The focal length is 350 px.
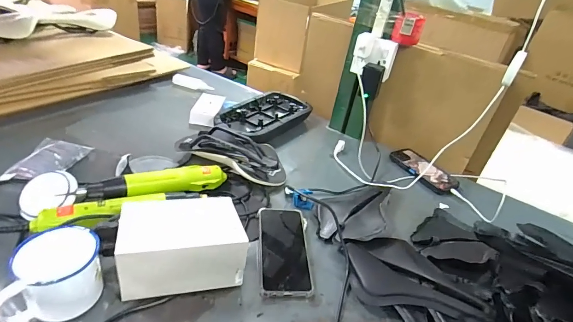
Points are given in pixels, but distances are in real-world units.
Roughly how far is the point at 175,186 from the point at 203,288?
19.7 cm

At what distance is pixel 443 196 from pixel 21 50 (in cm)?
110.4

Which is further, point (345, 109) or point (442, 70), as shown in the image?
point (345, 109)

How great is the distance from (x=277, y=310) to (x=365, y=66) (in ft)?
1.83

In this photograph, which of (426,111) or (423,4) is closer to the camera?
(426,111)

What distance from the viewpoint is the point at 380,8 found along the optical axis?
776 millimetres

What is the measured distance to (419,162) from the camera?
85.8 centimetres

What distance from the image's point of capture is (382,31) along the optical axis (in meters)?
0.79

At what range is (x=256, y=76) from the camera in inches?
83.84

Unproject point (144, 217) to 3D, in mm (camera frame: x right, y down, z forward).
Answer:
(-188, 75, 463)

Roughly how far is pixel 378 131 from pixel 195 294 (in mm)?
679

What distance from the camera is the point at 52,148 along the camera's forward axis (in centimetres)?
64.8

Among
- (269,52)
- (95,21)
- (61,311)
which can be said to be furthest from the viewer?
(269,52)

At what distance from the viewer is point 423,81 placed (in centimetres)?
85.5

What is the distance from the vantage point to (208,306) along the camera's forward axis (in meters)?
0.47

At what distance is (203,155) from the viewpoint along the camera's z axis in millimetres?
742

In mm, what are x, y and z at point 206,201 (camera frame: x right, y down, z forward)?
(-116, 59, 503)

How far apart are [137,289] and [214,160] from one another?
13.18 inches

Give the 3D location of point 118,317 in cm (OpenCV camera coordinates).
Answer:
(-21.0, 19.6, 43.6)

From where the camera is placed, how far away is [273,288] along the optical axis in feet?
1.62

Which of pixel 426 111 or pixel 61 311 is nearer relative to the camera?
pixel 61 311

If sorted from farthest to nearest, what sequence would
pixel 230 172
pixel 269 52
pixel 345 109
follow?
pixel 269 52 → pixel 345 109 → pixel 230 172

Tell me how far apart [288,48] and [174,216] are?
187.4 centimetres
